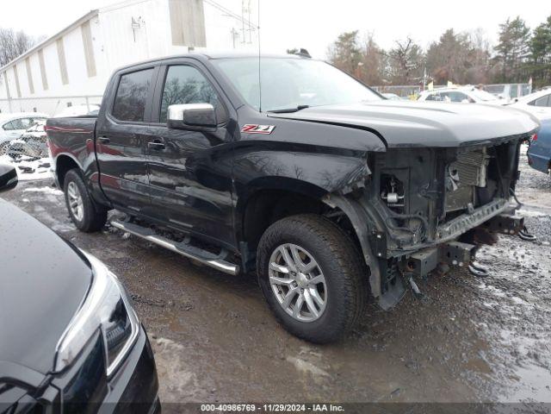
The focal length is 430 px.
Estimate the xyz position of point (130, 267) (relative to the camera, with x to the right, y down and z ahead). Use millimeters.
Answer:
(-1481, 620, 4426)

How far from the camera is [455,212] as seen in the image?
3.07 metres

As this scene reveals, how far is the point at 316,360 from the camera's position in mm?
2812

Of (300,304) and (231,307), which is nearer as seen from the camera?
(300,304)

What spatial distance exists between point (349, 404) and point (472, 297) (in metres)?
1.68

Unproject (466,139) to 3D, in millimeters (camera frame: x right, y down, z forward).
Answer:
(1037, -368, 2357)

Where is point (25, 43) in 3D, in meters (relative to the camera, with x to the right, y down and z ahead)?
(-41.72, -27.22, 72.31)

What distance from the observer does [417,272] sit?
2627mm

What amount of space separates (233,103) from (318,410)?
2102mm

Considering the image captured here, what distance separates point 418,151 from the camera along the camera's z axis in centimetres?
251

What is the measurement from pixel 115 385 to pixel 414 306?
2.52 m

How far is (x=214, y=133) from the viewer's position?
10.5 feet

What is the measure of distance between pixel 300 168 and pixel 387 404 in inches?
56.7

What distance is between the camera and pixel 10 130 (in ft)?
45.4

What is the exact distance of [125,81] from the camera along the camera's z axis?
4.49 m

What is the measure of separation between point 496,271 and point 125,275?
3510 millimetres

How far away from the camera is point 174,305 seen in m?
3.60

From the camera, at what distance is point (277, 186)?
2.87m

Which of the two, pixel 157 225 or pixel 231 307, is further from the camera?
pixel 157 225

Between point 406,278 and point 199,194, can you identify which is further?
point 199,194

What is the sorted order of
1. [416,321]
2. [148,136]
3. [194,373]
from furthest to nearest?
[148,136] > [416,321] > [194,373]

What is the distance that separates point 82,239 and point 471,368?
15.0 feet

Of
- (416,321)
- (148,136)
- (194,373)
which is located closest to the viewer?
(194,373)
